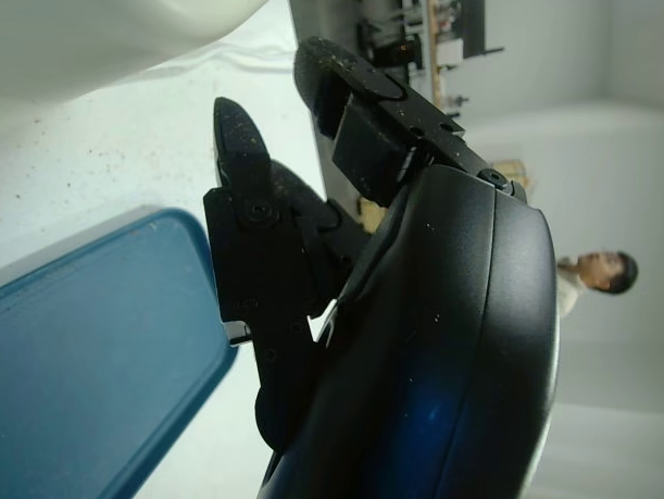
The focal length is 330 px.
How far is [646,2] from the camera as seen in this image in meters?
2.584

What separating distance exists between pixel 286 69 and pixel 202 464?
0.469m

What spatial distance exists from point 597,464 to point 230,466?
392.6 cm

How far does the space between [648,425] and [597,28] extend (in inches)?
141.52

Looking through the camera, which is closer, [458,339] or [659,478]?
[458,339]

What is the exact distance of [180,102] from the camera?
0.278 m

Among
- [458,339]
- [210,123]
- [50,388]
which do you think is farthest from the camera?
[210,123]

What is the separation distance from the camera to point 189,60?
286mm

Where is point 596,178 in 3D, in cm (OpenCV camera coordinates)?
(245.4, -65.7, 305.1)

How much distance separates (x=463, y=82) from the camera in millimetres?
3288

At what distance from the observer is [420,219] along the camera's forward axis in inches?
2.72

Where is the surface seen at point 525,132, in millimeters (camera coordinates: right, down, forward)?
(1844, -1120, 3120)

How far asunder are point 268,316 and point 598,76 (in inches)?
160.40

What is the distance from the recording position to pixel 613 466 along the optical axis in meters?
2.877

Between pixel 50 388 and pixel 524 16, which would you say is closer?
pixel 50 388

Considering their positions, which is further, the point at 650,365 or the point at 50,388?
the point at 650,365

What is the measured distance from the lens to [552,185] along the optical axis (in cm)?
317.8

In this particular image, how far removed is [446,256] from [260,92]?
38.9 centimetres

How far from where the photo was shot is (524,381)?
0.057 m

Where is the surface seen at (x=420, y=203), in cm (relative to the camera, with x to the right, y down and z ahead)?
(1.9, -1.0, 7.2)

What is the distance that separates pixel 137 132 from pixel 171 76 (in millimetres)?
66

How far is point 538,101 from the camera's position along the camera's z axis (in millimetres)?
3146

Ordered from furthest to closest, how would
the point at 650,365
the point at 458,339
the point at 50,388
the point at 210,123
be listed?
the point at 650,365
the point at 210,123
the point at 50,388
the point at 458,339
